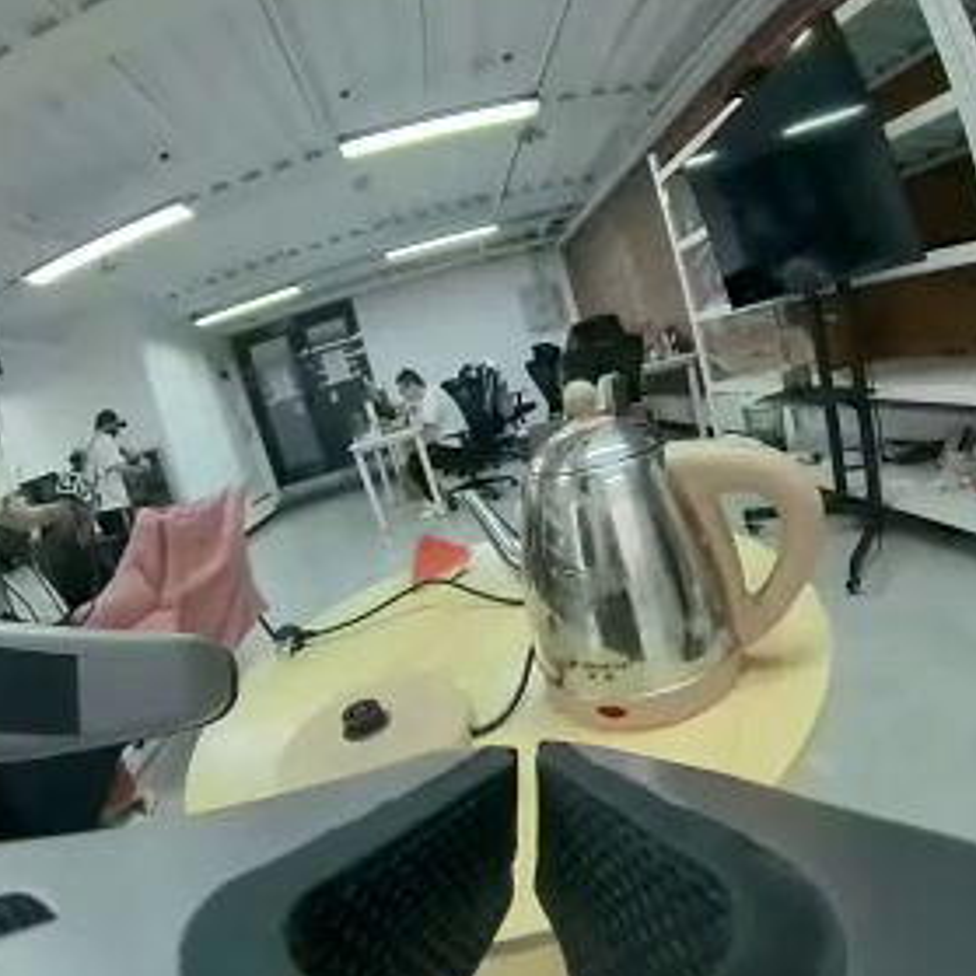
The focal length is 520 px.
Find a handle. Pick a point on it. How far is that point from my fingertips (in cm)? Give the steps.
Where the fingertips would meet: pixel (493, 730), depth ≈ 10.7 cm
Handle: pixel (711, 470), depth ≈ 31.4 cm
Ahead = object depth - fingertip depth = 31.4 - 10.7 = 20.7 cm
Right of the fingertips ≈ 12.1 cm
Down from the fingertips ≈ -6.1 cm
Total distance = sqrt(ahead^2 + right^2 + down^2) = sqrt(20.7^2 + 12.1^2 + (-6.1)^2) = 24.7 cm
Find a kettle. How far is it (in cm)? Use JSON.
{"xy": [648, 613], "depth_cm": 31.4}
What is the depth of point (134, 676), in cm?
10.9
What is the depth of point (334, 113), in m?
2.850
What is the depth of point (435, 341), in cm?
527.1
